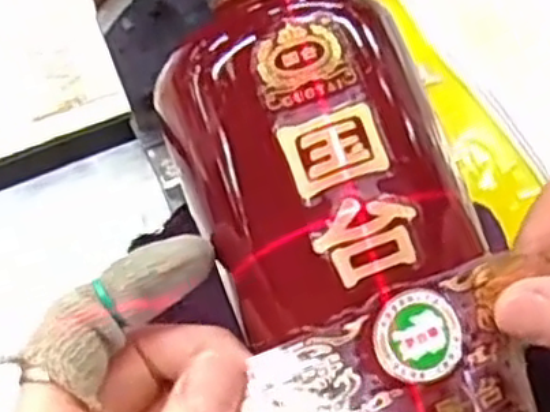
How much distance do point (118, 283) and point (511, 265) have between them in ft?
0.379

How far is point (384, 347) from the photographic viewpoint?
0.240 meters

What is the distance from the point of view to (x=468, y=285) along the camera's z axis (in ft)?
0.817

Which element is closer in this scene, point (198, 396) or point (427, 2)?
point (198, 396)

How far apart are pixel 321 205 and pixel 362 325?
3.5 cm

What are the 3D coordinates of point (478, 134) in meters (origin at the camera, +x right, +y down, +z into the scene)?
(0.088, -0.031, 0.381)

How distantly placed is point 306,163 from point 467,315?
63mm

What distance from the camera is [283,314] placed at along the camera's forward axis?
0.260 meters

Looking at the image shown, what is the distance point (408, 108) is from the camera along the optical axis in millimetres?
272

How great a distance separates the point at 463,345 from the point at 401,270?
0.028m

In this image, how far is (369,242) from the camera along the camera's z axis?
24.1 cm

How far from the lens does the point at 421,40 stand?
39.8 cm

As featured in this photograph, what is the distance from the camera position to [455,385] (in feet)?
0.793

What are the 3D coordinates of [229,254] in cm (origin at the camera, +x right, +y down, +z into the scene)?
(-1.4, 1.5, 26.7)

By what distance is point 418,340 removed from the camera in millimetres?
240

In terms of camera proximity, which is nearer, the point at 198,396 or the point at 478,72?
the point at 198,396

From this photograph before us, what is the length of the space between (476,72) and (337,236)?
0.174m

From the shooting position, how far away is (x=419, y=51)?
397mm

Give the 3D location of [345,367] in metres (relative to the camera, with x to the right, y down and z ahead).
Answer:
(0.020, 0.045, 0.242)

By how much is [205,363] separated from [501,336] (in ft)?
0.282
